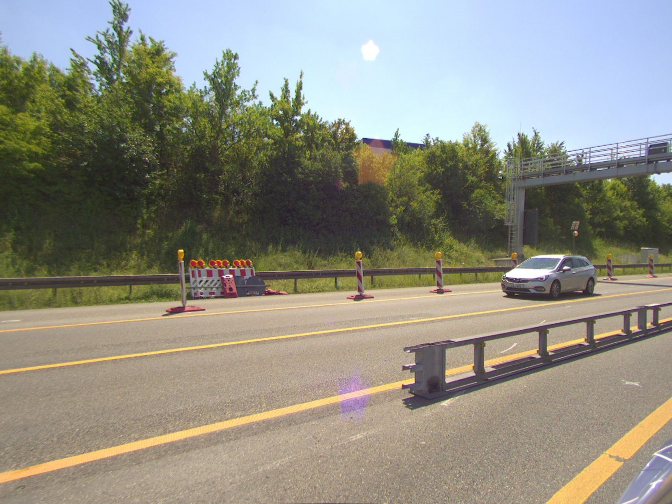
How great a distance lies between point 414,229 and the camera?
94.6 ft

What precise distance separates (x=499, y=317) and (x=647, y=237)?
5425cm

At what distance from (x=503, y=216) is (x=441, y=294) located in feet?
64.7

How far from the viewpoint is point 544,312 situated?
10622 millimetres

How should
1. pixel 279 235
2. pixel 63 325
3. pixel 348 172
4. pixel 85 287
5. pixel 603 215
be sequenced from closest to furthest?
pixel 63 325 → pixel 85 287 → pixel 279 235 → pixel 348 172 → pixel 603 215

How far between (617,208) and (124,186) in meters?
49.3

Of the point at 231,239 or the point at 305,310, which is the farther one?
the point at 231,239

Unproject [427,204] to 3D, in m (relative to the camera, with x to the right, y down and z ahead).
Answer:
(6.38, -3.19, 29.09)

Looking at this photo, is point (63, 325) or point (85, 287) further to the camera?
point (85, 287)

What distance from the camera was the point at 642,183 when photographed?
53.9m

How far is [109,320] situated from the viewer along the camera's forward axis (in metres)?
8.90

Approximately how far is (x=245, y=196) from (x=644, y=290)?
18.8 metres

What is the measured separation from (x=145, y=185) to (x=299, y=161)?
8.31 metres

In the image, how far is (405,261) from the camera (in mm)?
24281

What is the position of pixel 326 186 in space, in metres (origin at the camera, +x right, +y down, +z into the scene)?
(-0.58, -3.75, 24.74)

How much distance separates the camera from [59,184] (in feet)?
58.0

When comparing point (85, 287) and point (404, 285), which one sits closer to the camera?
point (85, 287)

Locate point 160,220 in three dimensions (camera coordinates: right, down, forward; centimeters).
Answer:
(-831, -145, 1968)

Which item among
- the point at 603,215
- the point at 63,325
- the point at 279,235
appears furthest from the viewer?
the point at 603,215

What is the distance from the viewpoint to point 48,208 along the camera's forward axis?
17231 millimetres

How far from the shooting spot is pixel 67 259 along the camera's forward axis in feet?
50.1

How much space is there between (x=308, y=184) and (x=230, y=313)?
14970 millimetres

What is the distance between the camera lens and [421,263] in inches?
960
